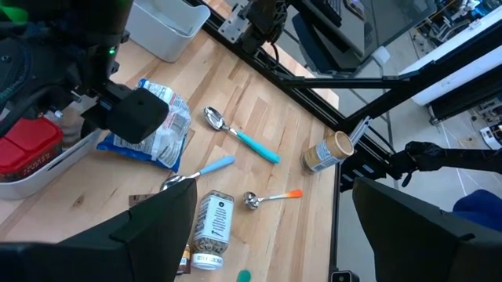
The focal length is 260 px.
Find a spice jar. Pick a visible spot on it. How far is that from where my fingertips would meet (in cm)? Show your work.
Where the fingertips would meet: pixel (276, 187), depth ≈ 11.0 cm
Spice jar: pixel (333, 150), depth ≈ 54.1 cm
Forward = object depth - fingertip depth = 54.1 - 11.0 = 43.1 cm
Right of the fingertips ≈ 16.2 cm
Down from the fingertips ≈ -0.5 cm
Distance = √(forward² + right² + down²) = √(43.1² + 16.2² + (-0.5)²) = 46.0 cm
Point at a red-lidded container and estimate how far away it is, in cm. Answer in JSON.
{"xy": [30, 144], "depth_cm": 25.0}
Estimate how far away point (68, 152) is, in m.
0.29
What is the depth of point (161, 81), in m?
0.48
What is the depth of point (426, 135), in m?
3.67
